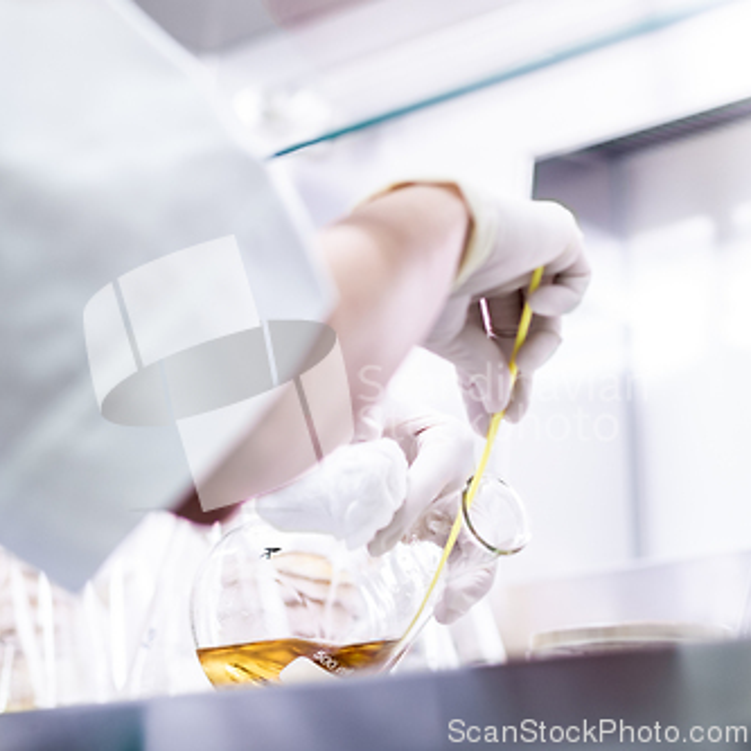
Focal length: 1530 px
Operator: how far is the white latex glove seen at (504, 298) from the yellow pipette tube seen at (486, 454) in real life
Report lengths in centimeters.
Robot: 8.6
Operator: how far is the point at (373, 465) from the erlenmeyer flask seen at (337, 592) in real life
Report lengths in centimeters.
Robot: 5.8
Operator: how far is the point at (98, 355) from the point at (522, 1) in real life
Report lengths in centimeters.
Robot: 45.9
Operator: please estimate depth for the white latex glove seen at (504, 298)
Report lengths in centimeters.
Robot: 79.8
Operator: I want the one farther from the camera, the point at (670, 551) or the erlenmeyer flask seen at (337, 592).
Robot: point at (670, 551)
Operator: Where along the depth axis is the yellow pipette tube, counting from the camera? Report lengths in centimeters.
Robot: 76.7
